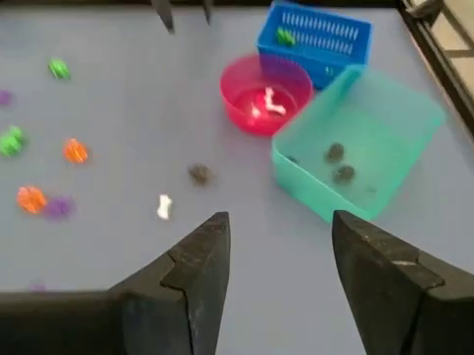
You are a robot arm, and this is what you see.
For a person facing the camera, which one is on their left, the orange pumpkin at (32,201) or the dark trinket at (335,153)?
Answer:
The dark trinket
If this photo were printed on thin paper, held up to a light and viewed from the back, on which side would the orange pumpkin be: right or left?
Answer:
Right
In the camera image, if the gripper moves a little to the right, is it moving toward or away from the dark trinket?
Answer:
Toward
